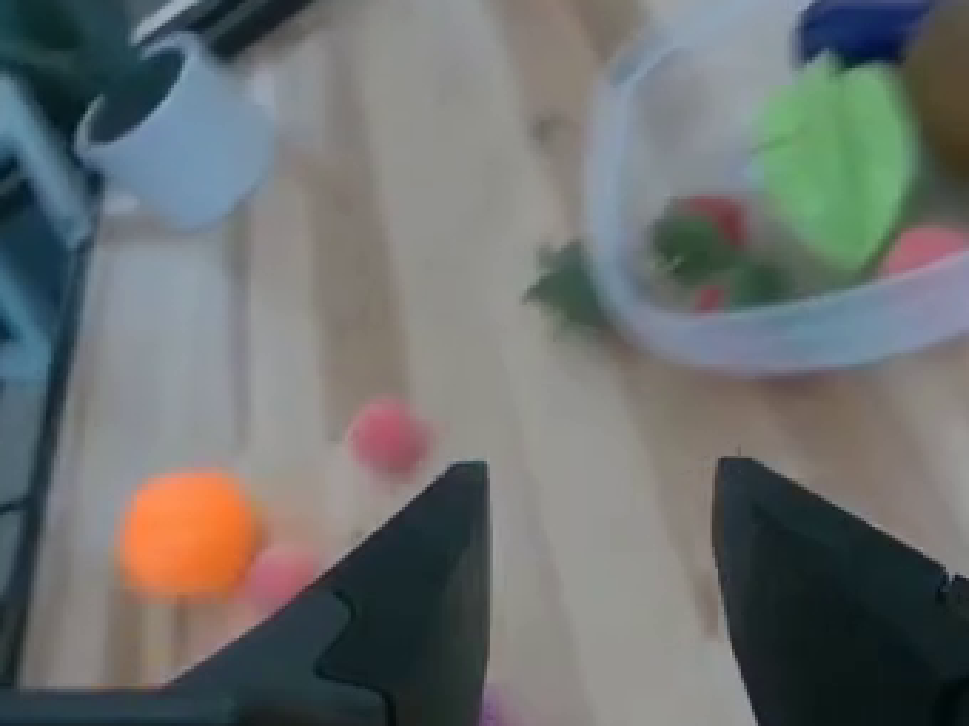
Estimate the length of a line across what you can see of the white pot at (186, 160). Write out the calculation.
Physical size ≈ 9.1 cm
Edge pixels: (129, 191), (236, 84)
Size in the image = √((236 − 129)² + (191 − 84)²) = 151 px
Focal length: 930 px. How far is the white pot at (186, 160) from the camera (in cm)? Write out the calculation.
Distance = focal length × physical size ÷ size in the image = 930 × 9.1 ÷ 151 = 56.0 cm
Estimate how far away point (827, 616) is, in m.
0.075
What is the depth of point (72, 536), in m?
0.470
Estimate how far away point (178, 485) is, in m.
0.374
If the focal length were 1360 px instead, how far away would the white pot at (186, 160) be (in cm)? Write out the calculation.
Distance = focal length × physical size ÷ size in the image = 1360 × 9.1 ÷ 151 = 82.0 cm
